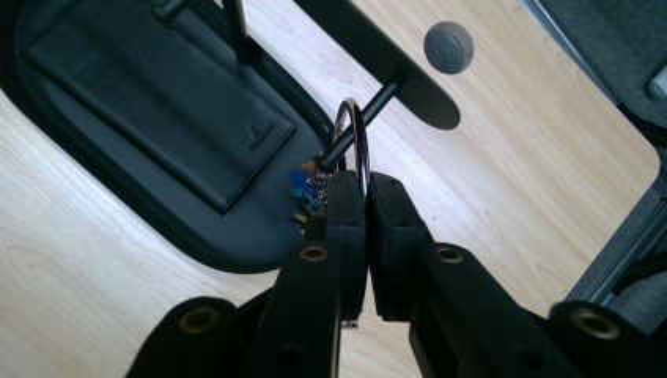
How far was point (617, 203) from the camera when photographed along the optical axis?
0.344 metres

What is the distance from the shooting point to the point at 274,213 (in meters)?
0.290

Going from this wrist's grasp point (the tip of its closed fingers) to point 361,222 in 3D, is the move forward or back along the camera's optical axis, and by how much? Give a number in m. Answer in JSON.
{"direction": "back", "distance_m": 0.030}

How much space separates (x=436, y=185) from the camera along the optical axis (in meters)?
0.314

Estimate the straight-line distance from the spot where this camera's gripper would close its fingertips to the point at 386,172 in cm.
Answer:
20.0

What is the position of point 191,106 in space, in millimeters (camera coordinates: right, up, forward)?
(-110, 64, 264)

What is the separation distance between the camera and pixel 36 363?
26.5 centimetres

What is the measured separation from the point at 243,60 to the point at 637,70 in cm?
140.8

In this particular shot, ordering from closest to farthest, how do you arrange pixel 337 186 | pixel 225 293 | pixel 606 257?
pixel 337 186
pixel 225 293
pixel 606 257

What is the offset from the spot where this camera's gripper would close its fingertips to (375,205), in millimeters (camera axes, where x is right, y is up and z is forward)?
(3, 2, -20)

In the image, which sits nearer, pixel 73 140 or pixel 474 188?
pixel 73 140

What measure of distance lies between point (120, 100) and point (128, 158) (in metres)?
0.046

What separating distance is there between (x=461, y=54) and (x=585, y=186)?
18.2 cm

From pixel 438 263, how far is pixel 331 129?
0.765ft

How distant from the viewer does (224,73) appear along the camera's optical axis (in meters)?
0.268

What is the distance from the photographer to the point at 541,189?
1.086 ft

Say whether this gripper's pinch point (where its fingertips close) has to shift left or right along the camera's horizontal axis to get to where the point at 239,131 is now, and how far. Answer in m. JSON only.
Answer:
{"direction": "left", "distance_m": 0.082}

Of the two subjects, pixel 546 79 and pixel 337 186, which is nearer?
pixel 337 186

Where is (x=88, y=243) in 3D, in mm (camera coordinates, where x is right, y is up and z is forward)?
(-194, -44, 270)

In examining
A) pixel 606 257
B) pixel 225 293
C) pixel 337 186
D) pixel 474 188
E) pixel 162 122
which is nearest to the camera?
pixel 337 186

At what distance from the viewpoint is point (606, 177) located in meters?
0.342

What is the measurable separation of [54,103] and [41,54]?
3.7cm

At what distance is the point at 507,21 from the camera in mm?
326

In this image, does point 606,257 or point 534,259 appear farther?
point 606,257

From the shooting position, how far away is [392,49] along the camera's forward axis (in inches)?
4.27

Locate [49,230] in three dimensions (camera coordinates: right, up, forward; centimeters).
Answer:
(-22.2, -3.3, 26.6)

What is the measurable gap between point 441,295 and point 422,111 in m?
0.082
